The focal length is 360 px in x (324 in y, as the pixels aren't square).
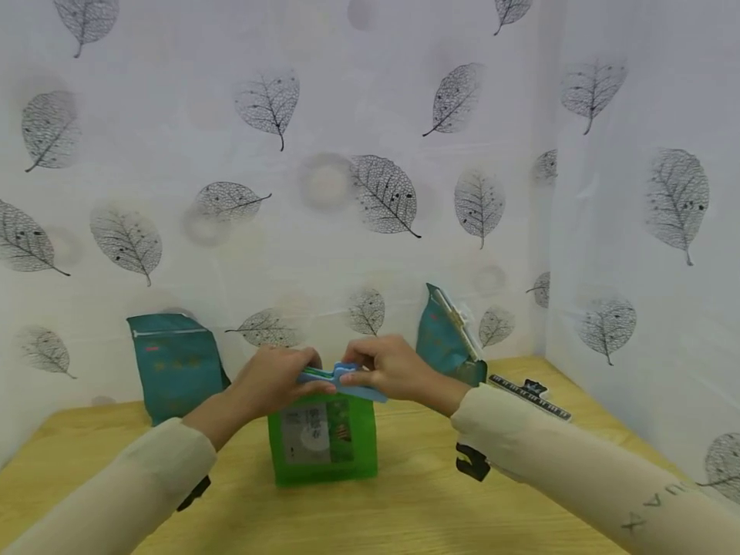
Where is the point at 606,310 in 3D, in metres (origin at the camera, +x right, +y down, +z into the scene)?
(0.391, 0.062, 0.653)

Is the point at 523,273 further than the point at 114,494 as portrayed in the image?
Yes

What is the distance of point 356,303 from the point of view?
67.0 cm

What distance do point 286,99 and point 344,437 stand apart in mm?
528

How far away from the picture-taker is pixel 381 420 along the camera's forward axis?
62.1 cm

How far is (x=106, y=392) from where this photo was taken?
64.3 centimetres

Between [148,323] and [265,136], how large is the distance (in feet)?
1.286

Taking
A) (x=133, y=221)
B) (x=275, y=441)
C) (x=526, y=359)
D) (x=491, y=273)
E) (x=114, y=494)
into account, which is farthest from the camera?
(x=526, y=359)

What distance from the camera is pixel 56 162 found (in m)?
0.472

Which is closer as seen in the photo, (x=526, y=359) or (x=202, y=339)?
(x=202, y=339)

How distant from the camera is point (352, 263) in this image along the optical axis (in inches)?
25.04

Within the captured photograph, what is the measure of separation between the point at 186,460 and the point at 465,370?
44.9 centimetres

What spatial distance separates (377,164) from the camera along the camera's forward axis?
1.888 ft

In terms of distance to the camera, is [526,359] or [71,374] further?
[526,359]

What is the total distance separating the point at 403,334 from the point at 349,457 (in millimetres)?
288

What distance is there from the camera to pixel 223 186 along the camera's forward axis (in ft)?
1.759

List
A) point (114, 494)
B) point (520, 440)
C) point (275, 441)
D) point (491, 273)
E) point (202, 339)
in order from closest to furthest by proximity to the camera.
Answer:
point (114, 494) < point (520, 440) < point (275, 441) < point (202, 339) < point (491, 273)

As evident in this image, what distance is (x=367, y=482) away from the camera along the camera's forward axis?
1.696ft

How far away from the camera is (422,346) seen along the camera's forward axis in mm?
693

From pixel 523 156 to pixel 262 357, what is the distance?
565 mm

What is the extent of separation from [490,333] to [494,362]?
0.077 m

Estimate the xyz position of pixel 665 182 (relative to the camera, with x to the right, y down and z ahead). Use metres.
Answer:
(0.418, -0.150, 0.569)

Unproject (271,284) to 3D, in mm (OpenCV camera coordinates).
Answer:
(-171, 13, 620)
